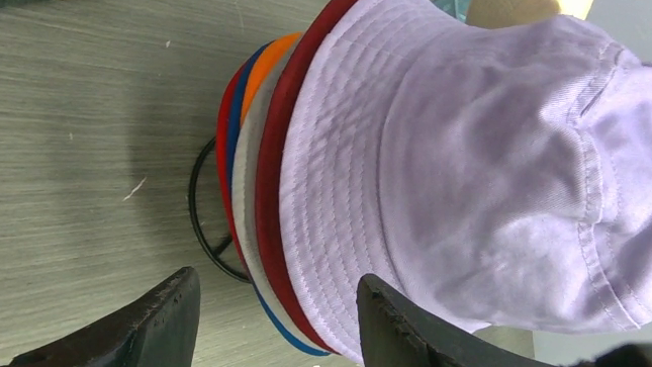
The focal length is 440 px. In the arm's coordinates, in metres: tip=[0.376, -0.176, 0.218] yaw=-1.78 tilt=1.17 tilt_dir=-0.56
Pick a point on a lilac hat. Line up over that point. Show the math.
Lilac hat: at (495, 177)
Spot straight below the gripper: (97, 292)
Error right in the picture ~ 0.070 m
Error up in the picture ~ 0.039 m
Picture right, in the arm's axes = (cos(yaw), sin(yaw)) = (cos(-1.78), sin(-1.78)) = (-0.208, -0.978)
Picture up, in the arm's axes = (-sin(yaw), cos(yaw)) = (0.978, -0.208)
Move = error right * picture right + error up * picture up = 0.070 * (-0.208, -0.978) + 0.039 * (0.978, -0.208) = (0.024, -0.077) m
New position = tip + move = (0.376, -0.176) + (0.024, -0.077) = (0.400, -0.253) m
Distance to move = sqrt(0.024**2 + (-0.077)**2) = 0.081 m
Already lined up (within 0.02 m)? 0.081 >= 0.02, so no
